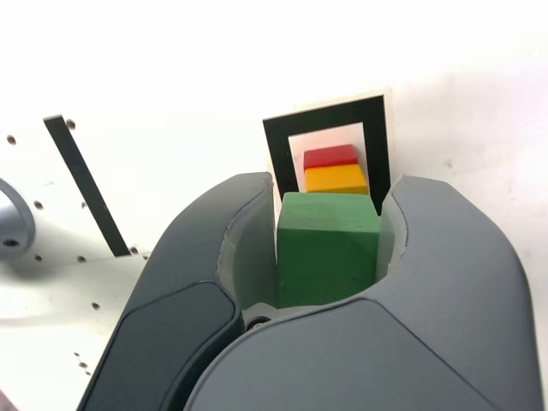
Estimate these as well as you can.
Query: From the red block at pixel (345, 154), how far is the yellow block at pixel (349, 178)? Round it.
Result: 4 centimeters.
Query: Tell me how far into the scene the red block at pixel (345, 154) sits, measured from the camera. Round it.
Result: 26 centimeters.
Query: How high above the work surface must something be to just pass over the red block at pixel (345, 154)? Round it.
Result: 4 centimeters.
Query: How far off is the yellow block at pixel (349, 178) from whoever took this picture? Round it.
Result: 22 centimeters.
